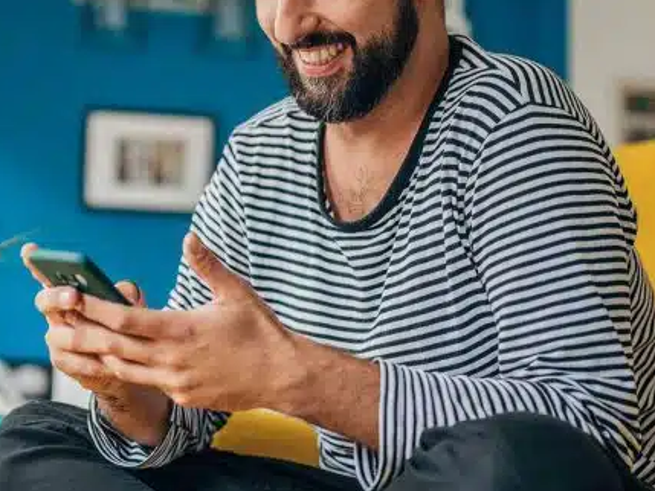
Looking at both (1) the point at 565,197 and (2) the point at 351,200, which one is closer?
(1) the point at 565,197

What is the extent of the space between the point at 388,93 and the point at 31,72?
11.6ft

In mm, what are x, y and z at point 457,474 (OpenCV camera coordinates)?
(104, 185, 1098)

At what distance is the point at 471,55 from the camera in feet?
5.14

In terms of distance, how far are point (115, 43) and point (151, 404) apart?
3.64 meters

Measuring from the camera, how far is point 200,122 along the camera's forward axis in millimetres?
4969

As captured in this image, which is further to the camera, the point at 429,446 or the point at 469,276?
the point at 469,276

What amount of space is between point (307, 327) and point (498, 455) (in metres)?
0.52

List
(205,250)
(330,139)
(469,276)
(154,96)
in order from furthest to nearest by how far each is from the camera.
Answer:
(154,96) → (330,139) → (469,276) → (205,250)

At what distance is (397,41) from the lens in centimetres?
156

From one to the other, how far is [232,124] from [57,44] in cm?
70

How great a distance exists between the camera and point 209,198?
69.4 inches

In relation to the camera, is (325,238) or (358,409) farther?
(325,238)

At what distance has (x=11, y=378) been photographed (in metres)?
4.65

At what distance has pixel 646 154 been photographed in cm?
209

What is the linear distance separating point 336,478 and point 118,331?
1.14ft

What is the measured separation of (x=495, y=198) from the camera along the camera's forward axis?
135 cm

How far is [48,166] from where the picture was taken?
15.9ft

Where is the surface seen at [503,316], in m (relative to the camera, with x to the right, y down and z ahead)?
(0.17, 0.07, 1.32)

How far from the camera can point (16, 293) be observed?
4764 millimetres

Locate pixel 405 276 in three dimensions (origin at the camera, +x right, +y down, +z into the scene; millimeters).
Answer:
(82, 33, 1444)

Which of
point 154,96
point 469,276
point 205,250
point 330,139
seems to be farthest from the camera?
point 154,96

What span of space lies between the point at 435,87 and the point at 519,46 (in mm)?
3809
